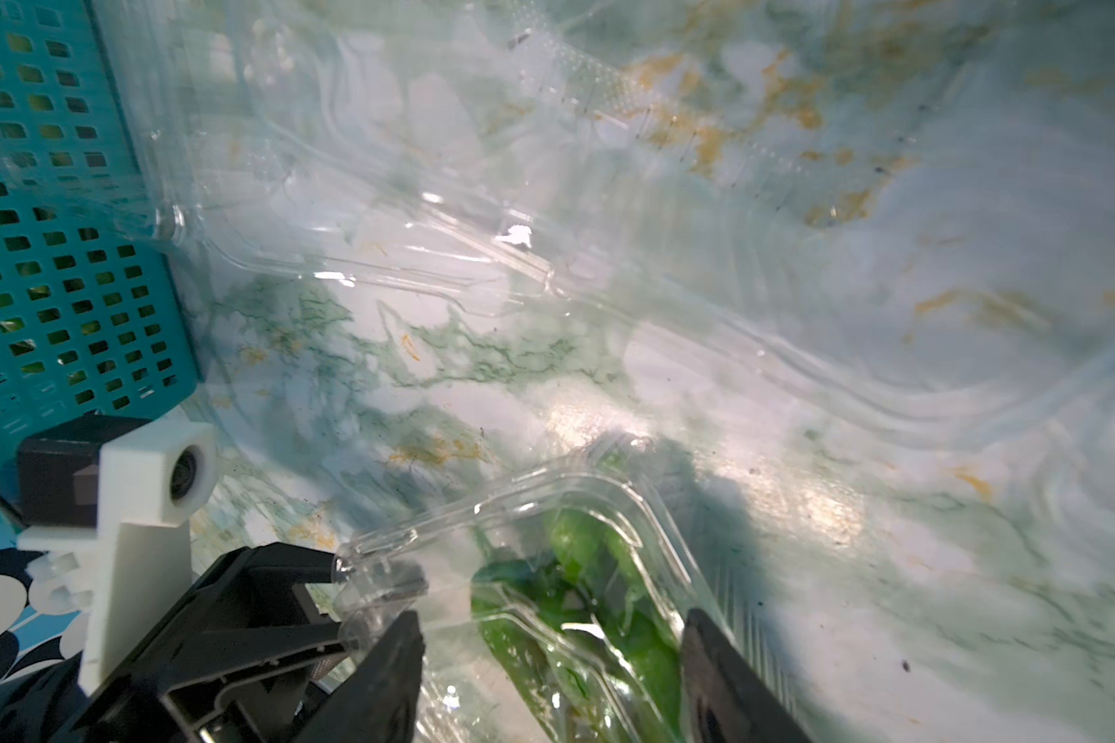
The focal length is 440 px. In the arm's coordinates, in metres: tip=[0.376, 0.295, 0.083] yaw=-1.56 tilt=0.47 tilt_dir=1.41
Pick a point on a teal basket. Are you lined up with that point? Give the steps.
Teal basket: at (31, 309)
Where the gripper would land: (629, 469)
Gap right in the image ≈ -0.274 m
Gap up in the image ≈ 0.035 m
Image right, in the arm's axes = (cos(yaw), sin(yaw)) = (cos(-1.56), sin(-1.56)) = (0.011, -1.000)
Image up, in the arm's axes = (-sin(yaw), cos(yaw)) = (1.000, 0.011)
Move = gap right × image right + gap up × image up = -0.274 × (0.011, -1.000) + 0.035 × (1.000, 0.011) = (0.032, 0.274) m
New position = tip + move = (0.376, 0.295) + (0.032, 0.274) = (0.408, 0.569) m
Distance to move = √(0.032² + 0.274²) = 0.276 m
Lined up (within 0.02 m)? 0.276 ≥ 0.02, so no
